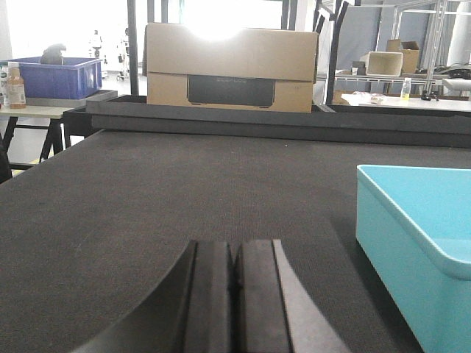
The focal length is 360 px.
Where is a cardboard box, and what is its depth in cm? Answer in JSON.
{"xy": [232, 66], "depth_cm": 96.7}
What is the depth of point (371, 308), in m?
0.354
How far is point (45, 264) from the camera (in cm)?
39.3
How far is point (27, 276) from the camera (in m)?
0.373
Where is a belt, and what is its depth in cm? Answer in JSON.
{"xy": [148, 199], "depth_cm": 57.2}
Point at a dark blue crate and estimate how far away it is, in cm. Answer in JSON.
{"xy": [55, 77], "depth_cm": 139.0}
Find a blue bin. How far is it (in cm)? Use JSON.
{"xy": [419, 243], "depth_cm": 29.9}
